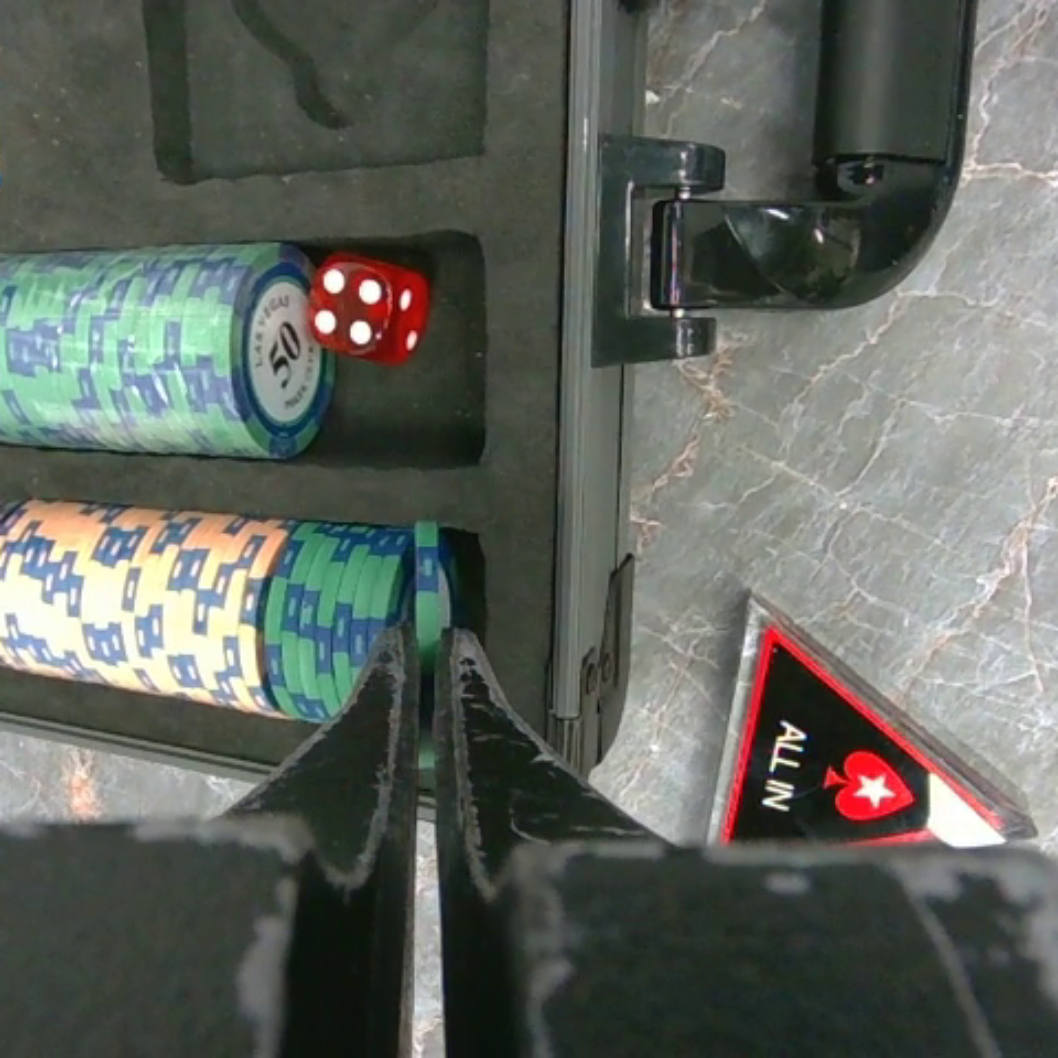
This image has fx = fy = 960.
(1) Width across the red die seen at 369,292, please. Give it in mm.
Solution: around 22 mm
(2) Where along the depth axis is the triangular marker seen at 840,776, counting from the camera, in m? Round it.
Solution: around 0.20 m
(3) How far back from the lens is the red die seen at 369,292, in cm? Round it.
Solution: around 17 cm
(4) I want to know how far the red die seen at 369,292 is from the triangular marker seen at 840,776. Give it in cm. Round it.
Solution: around 14 cm
